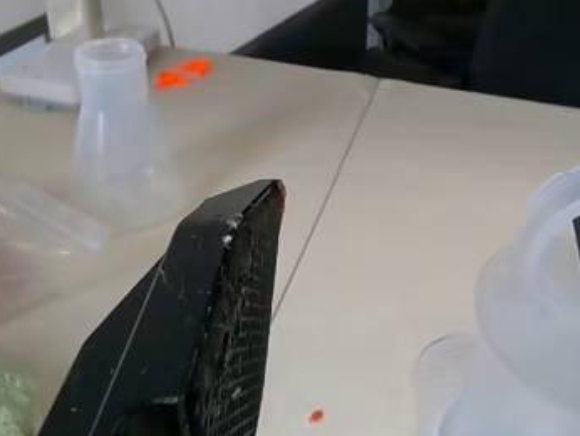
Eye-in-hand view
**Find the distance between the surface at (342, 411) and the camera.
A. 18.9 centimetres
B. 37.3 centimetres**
B

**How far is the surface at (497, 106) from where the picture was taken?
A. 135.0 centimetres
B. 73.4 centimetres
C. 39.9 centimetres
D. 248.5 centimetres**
B

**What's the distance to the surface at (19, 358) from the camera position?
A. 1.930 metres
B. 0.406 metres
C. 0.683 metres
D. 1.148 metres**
B

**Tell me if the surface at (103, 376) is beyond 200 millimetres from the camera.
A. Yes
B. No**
B

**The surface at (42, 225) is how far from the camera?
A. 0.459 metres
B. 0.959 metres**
A

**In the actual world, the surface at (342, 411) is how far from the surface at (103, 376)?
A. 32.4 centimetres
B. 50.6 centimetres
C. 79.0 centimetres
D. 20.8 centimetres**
A

